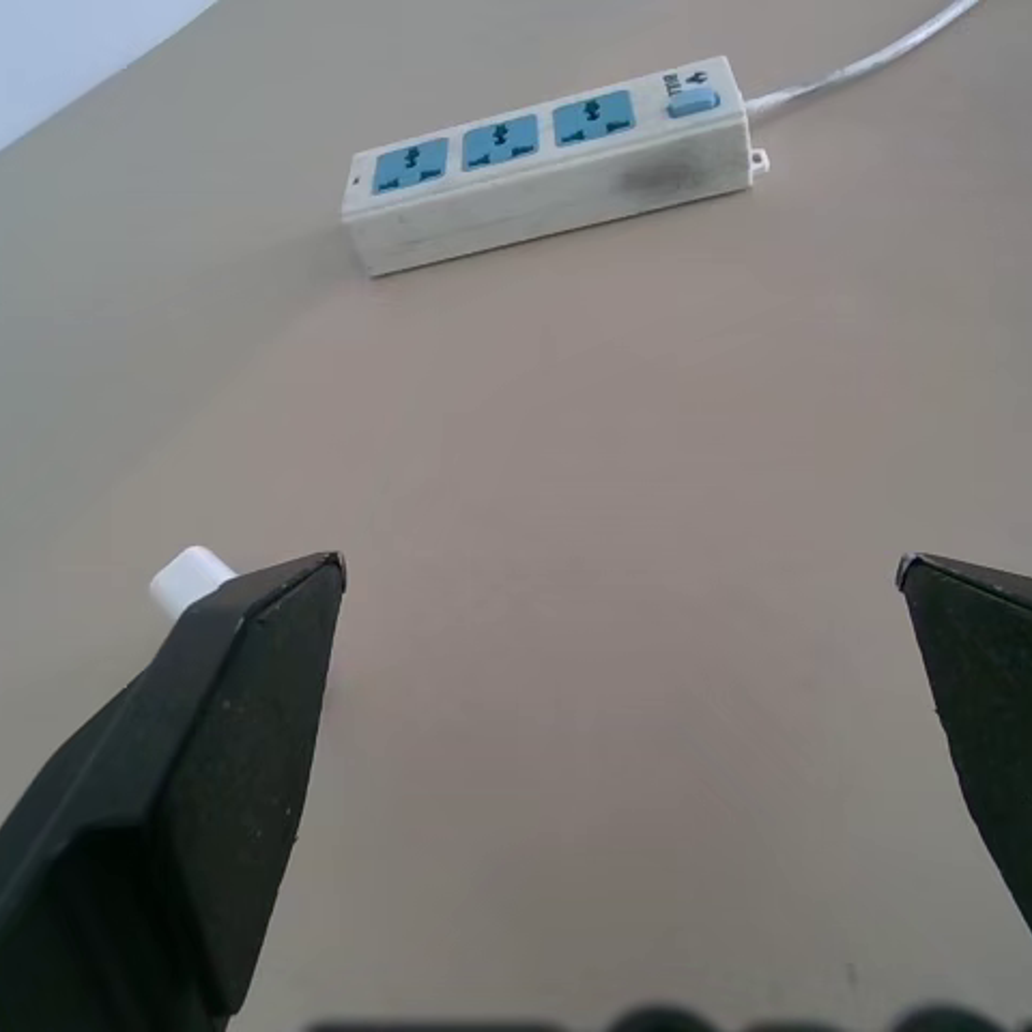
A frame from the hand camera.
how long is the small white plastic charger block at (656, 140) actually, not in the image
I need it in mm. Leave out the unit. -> 163
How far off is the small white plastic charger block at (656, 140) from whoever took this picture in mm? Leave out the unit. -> 325
